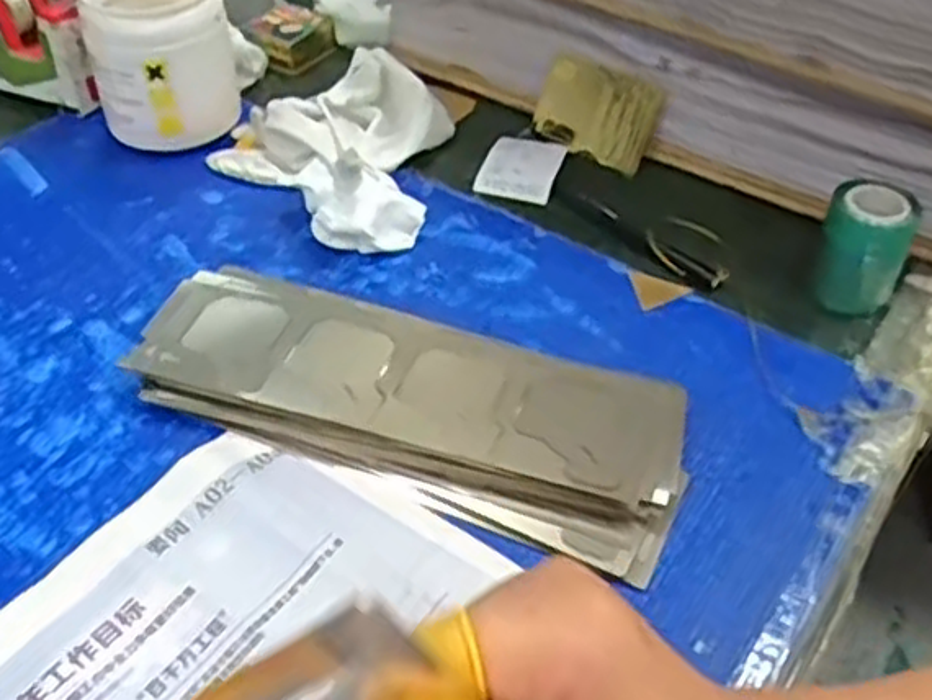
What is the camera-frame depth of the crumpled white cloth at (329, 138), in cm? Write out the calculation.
Edge pixels: (252, 107), (423, 223)
True span parallel to the image plane ≈ 14.2 cm
Apparent span = sqrt((423 - 252)^2 + (223 - 107)^2) = 207 px
Focal length ≈ 990 px
Depth = focal length * true span / apparent span = 990 * 14.2 / 207 = 67.9 cm
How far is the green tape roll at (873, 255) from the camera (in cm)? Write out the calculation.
Edge pixels: (883, 182), (842, 314)
True span parallel to the image plane ≈ 8.2 cm
Apparent span = sqrt((883 - 842)^2 + (314 - 182)^2) = 138 px
Depth = focal length * true span / apparent span = 990 * 8.2 / 138 = 58.8 cm
